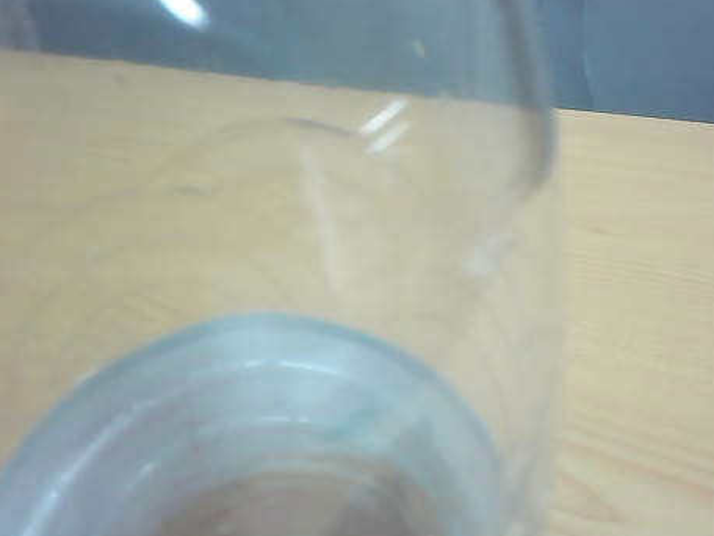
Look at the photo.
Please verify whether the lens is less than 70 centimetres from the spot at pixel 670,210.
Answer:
Yes
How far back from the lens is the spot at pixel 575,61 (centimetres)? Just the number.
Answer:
166
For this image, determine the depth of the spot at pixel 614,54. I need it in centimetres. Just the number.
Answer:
161
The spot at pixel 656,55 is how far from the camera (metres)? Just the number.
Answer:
1.57
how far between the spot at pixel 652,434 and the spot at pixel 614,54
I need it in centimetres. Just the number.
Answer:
154
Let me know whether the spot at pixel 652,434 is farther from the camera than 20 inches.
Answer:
No
